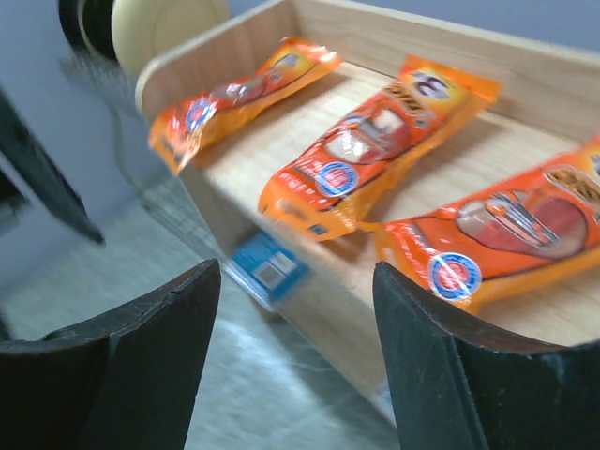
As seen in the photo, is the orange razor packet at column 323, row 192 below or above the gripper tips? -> In the photo, the orange razor packet at column 323, row 192 is above the gripper tips.
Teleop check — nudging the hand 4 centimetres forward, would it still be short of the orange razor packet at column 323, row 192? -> Yes
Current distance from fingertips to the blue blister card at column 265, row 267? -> 0.318 metres in a straight line.
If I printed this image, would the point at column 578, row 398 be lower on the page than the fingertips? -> Yes.
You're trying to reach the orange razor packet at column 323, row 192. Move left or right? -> Should be right.
